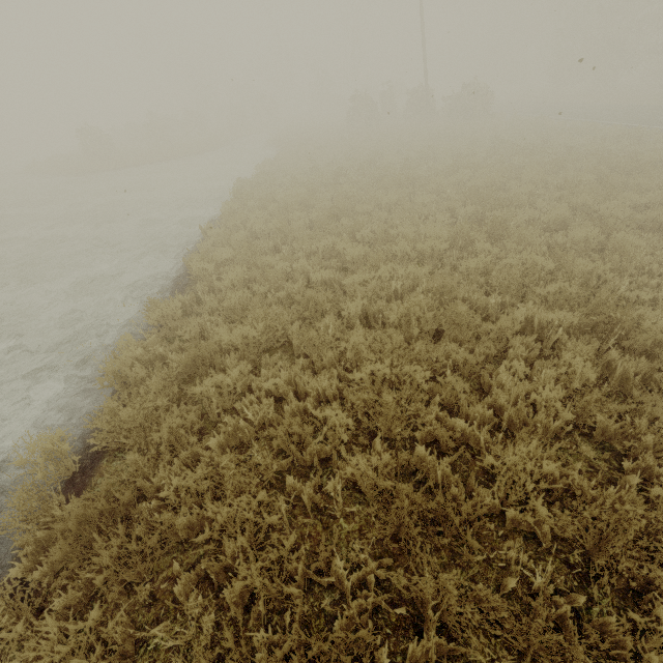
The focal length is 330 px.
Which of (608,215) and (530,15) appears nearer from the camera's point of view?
(608,215)

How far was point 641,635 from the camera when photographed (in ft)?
7.82

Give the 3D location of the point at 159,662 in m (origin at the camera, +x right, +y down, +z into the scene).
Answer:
(-1.30, 2.50, 2.51)

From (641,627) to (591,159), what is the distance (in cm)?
1439

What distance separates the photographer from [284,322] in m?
5.26

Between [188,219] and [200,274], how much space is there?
6.79m

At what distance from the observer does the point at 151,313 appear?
5.73m

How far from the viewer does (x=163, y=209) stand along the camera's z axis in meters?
14.2

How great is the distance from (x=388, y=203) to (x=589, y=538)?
943cm

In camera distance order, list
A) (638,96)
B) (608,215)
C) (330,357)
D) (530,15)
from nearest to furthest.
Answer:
1. (330,357)
2. (608,215)
3. (638,96)
4. (530,15)

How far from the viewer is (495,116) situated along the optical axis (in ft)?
82.2

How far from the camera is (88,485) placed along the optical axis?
149 inches

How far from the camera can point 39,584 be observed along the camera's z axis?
9.87 feet

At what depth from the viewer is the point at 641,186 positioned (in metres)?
9.44

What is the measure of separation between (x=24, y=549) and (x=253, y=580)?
2.29m

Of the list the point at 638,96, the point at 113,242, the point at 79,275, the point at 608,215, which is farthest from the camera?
the point at 638,96

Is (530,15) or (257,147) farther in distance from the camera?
(530,15)

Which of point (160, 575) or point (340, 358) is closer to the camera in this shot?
point (160, 575)

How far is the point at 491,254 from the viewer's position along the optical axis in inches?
261

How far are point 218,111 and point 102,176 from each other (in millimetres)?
30665

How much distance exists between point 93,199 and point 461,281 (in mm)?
19420

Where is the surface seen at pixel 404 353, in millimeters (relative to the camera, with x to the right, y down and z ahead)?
(987, 301, 4480)
